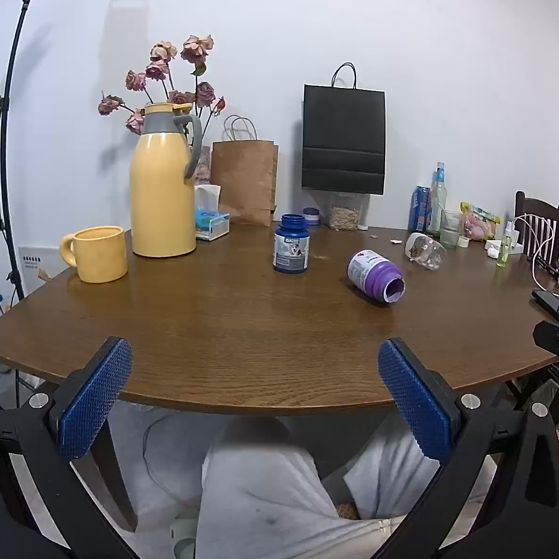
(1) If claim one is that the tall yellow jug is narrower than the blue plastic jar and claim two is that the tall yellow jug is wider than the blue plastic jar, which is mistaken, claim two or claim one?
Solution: claim one
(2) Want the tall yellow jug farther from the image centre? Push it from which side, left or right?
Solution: right
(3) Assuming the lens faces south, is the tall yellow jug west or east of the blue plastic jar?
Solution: east
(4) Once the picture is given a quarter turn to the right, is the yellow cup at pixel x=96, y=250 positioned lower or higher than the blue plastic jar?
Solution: higher
